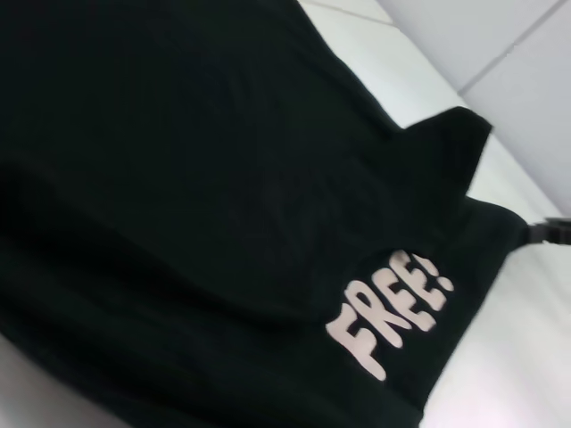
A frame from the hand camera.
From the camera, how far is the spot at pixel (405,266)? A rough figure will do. 41 centimeters
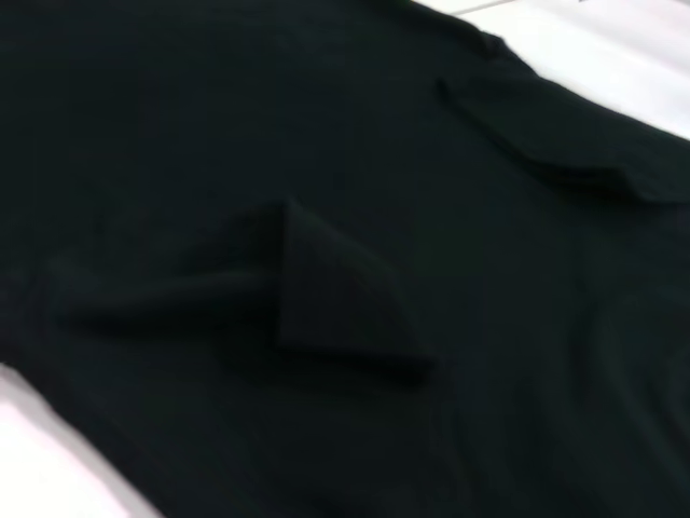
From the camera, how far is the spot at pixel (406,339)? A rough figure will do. 28 centimeters
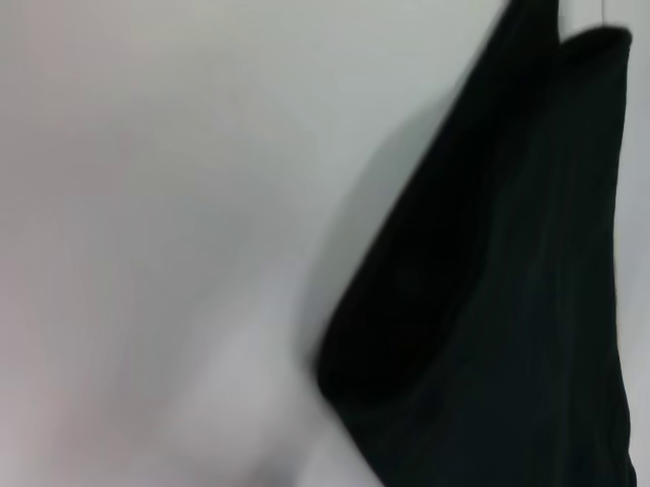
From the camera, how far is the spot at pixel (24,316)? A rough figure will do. 11 centimeters
